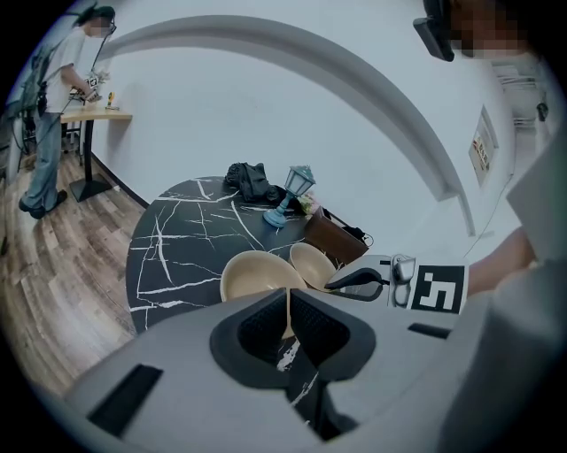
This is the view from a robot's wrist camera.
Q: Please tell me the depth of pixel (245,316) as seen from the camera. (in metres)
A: Its depth is about 0.063 metres.
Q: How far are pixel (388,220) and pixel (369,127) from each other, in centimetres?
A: Approximately 58.3 centimetres.
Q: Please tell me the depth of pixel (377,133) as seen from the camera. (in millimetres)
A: 549 millimetres, roughly.
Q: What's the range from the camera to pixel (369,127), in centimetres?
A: 54.3 centimetres or so.
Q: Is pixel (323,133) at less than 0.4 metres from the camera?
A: nope
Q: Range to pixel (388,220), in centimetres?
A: Pixel (388,220) sits about 75.7 centimetres away.
